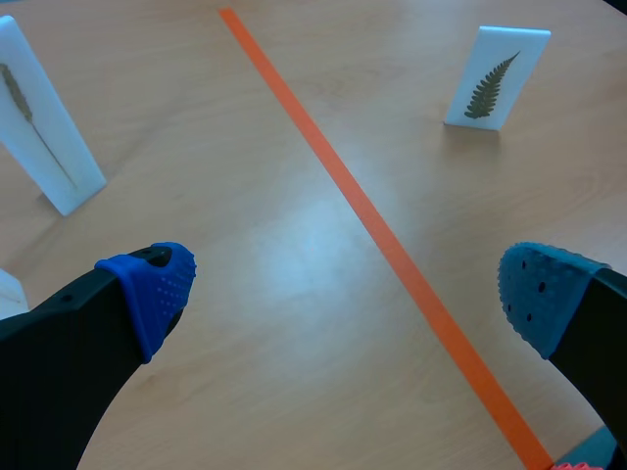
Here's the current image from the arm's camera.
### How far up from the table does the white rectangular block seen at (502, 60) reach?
9.8 cm

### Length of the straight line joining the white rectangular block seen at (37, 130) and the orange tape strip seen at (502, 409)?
38.0 cm

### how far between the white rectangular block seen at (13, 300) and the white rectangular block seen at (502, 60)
45.9 cm

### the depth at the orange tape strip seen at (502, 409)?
27.5 cm

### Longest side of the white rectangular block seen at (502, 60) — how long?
10.4 cm

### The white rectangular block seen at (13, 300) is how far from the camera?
26.7 cm

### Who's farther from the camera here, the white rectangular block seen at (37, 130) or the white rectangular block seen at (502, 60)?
the white rectangular block seen at (502, 60)

